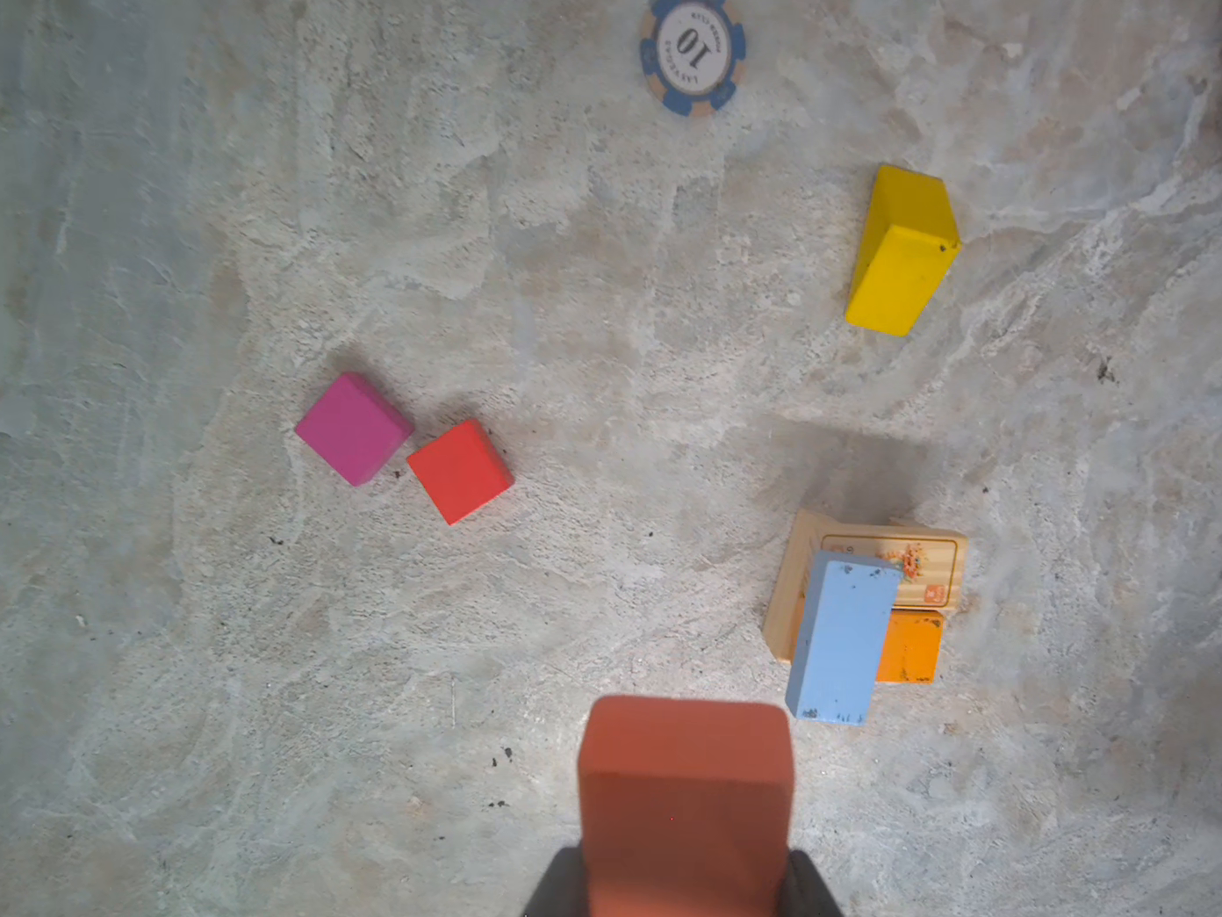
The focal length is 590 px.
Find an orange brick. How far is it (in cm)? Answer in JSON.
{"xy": [910, 648], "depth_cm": 24.1}
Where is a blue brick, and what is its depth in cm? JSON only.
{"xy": [840, 639], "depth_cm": 22.0}
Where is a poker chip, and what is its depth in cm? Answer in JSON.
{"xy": [692, 49], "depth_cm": 22.3}
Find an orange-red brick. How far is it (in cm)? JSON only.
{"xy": [686, 800], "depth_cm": 8.0}
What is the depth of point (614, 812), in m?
0.081
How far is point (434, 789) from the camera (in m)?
0.284
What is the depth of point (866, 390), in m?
0.260
